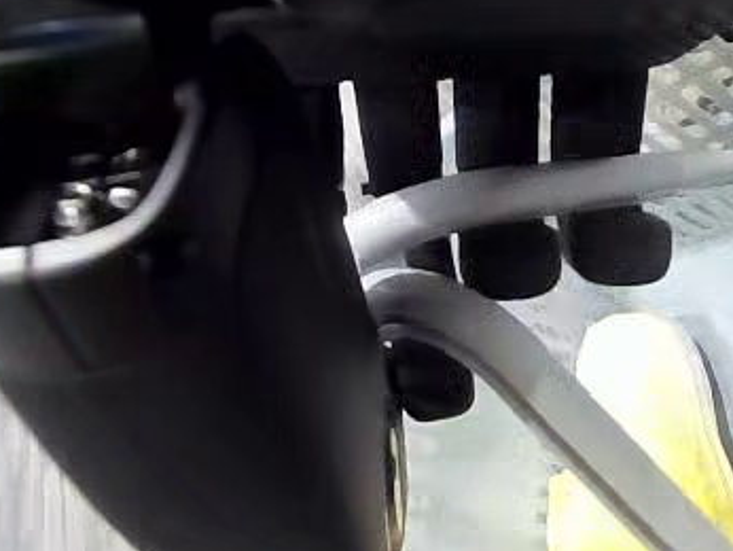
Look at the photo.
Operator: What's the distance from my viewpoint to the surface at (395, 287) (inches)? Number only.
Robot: 4.3
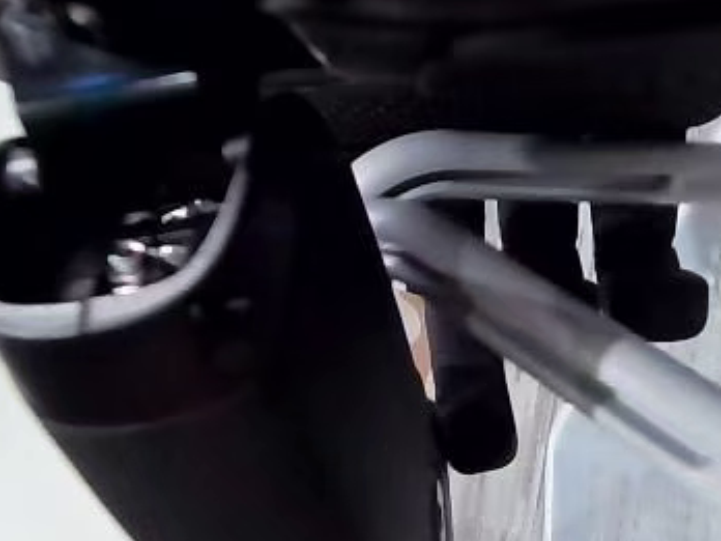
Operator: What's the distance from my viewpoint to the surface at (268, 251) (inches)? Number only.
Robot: 2.2
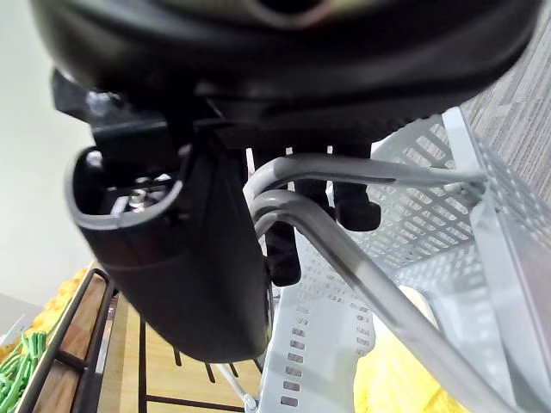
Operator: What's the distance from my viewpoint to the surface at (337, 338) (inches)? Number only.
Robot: 12.4
